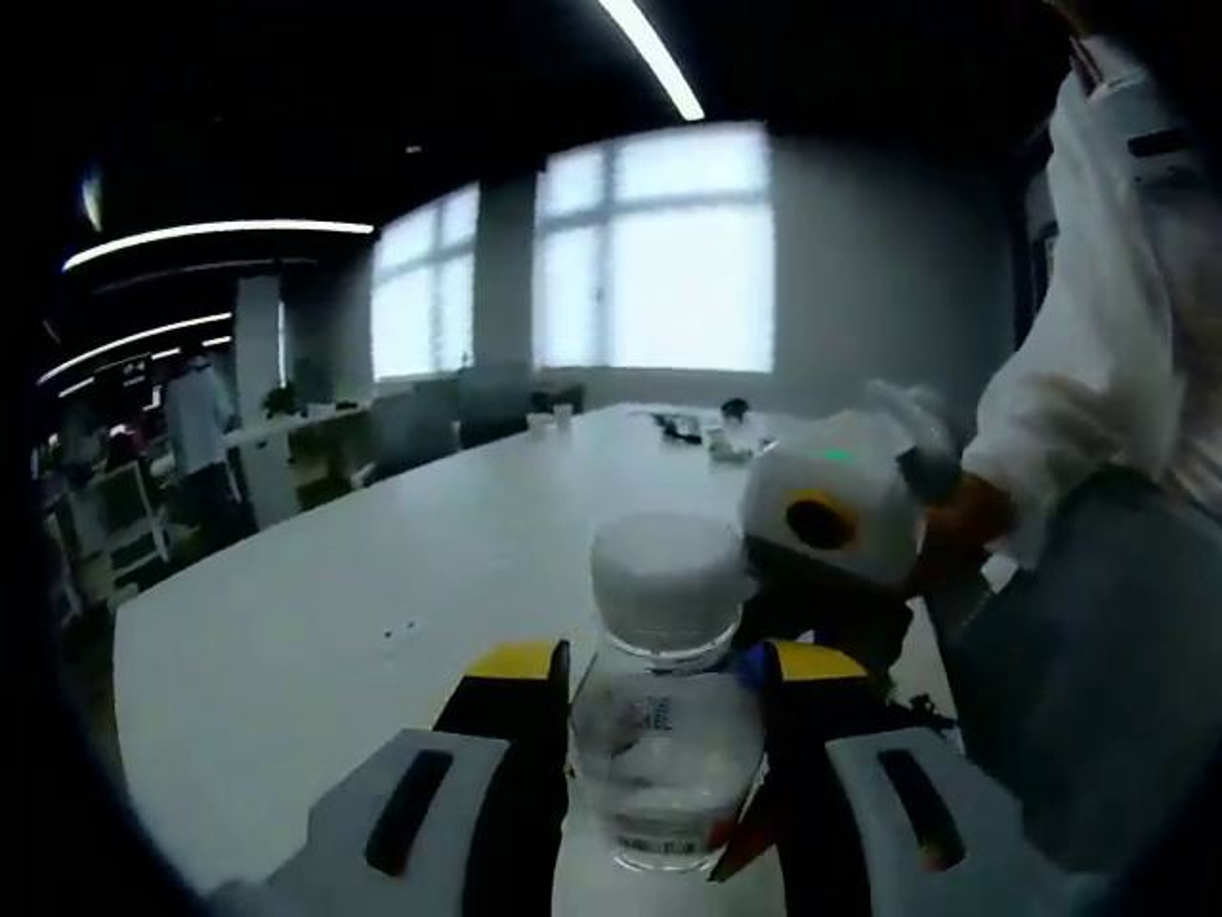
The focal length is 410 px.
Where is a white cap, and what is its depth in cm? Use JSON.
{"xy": [669, 572], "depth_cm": 7.7}
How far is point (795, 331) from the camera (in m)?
2.23
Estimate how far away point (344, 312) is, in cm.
375.2
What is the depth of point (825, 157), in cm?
179.6
